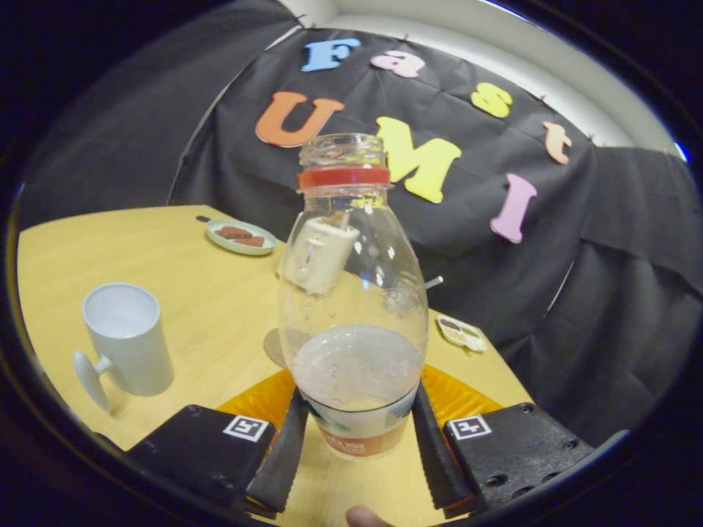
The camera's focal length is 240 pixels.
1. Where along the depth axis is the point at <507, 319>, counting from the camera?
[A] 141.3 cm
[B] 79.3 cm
[B] 79.3 cm
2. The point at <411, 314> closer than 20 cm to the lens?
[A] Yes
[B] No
[A] Yes
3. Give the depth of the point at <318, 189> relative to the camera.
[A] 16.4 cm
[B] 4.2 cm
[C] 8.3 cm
[C] 8.3 cm
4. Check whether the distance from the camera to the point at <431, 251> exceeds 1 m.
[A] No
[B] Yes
[A] No
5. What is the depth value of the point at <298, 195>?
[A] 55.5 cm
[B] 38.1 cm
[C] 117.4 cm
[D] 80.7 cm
[D] 80.7 cm
